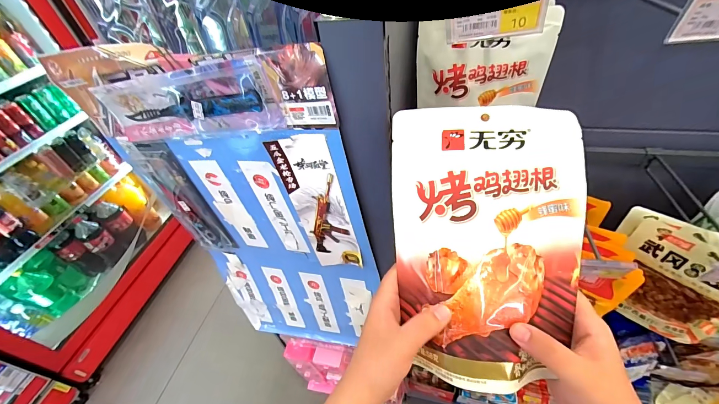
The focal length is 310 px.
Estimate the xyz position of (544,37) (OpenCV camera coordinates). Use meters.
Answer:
(0.218, -0.195, 0.361)

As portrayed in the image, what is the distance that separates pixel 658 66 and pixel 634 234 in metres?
0.28

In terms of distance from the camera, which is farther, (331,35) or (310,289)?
(310,289)

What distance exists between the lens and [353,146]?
355 mm

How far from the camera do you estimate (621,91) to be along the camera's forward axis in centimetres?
54.8

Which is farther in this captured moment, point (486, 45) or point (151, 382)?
point (151, 382)

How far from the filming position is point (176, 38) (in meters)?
0.39

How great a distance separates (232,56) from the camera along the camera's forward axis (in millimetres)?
314

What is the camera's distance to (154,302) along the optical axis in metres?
1.51

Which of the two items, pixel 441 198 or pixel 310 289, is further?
pixel 310 289

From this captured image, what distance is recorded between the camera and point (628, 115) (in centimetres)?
56.6

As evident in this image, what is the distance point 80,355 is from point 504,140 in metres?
1.73

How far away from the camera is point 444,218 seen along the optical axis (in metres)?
0.27

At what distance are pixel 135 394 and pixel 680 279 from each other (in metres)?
1.74

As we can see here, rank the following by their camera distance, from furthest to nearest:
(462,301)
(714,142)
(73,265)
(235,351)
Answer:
(235,351)
(73,265)
(714,142)
(462,301)

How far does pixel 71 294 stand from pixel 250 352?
2.685 feet

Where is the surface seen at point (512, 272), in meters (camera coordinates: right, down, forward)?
(0.130, 0.060, 0.261)

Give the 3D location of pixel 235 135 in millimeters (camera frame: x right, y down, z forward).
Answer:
(-159, -85, 394)

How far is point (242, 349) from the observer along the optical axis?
1624 mm

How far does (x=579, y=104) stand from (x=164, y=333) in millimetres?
1785

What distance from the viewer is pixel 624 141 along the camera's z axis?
23.39 inches

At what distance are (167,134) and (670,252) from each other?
78.1cm

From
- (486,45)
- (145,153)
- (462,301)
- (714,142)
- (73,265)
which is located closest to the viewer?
(462,301)
